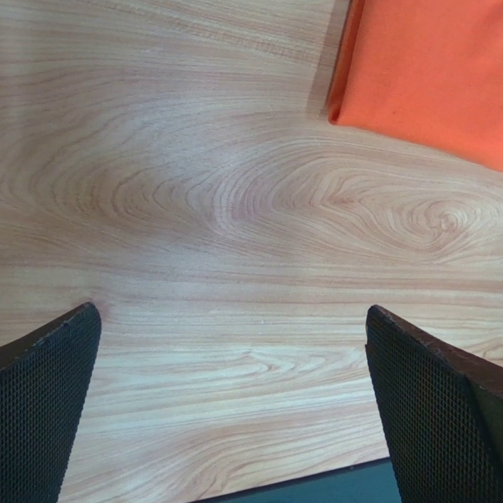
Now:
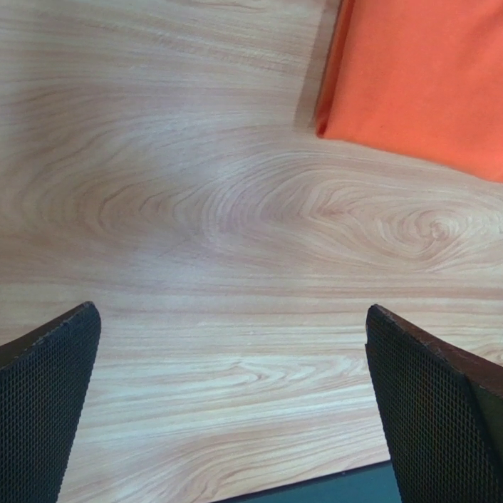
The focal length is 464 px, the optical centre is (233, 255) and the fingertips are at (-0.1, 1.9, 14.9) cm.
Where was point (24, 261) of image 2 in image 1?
[38, 245]
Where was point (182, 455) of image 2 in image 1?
[192, 446]
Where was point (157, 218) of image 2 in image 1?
[170, 203]
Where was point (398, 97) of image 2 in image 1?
[411, 84]
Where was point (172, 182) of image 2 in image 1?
[185, 167]
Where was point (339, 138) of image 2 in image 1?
[351, 125]
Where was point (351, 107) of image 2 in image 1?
[364, 93]
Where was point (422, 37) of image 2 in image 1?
[435, 24]
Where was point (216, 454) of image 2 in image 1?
[225, 445]
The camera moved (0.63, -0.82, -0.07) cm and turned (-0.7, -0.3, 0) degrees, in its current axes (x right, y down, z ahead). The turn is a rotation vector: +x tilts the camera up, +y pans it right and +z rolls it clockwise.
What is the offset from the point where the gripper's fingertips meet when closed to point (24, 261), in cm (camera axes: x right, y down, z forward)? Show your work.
Same point in image 1: (38, 245)
Lens distortion: small
With the camera's turn undone = (38, 245) rotated by (0.7, 0.3, 0) degrees = (41, 239)
Parallax in y = 239 - 261 = -22 px
Pixels from centre = 239 - 255 = -16 px
Depth = (focal length · move down - pixels from centre · move ahead) / parallax = (464 · (-0.82) - (-16) · (-0.07)) / (-22) = (-380.48 - 1.12) / (-22) = -381.6 / (-22) = 17.3 cm
Right of the camera = (x - centre x) · depth / focal length = (24 - 233) · 17.3 / 464 = -7.8 cm
Down from the camera = (y - centre y) · depth / focal length = (261 - 255) · 17.3 / 464 = 0.2 cm
Offset = (right, down, depth) - fingertips = (-7.8, 0.2, 17.3) - (-0.1, 1.9, 14.9) = (-7.7, -1.7, 2.4) cm
Would the fingertips close on that exact spot? no
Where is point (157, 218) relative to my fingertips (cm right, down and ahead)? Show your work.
Same point in image 1: (170, 203)
Lens distortion: small
With the camera's turn undone = (170, 203) rotated by (0.7, 0.3, 0) degrees = (172, 197)
Parallax in y = 197 - 218 = -21 px
Pixels from centre = 197 - 255 = -58 px
Depth = (focal length · move down - pixels from centre · move ahead) / parallax = (464 · (-0.82) - (-58) · (-0.07)) / (-21) = (-380.48 - 4.06) / (-21) = -384.54 / (-21) = 18.3 cm
Right of the camera = (x - centre x) · depth / focal length = (157 - 233) · 18.3 / 464 = -3.0 cm
Down from the camera = (y - centre y) · depth / focal length = (218 - 255) · 18.3 / 464 = -1.5 cm
Offset = (right, down, depth) - fingertips = (-3.0, -1.5, 18.3) - (-0.1, 1.9, 14.9) = (-2.9, -3.4, 3.4) cm
Would the fingertips close on that exact spot? no
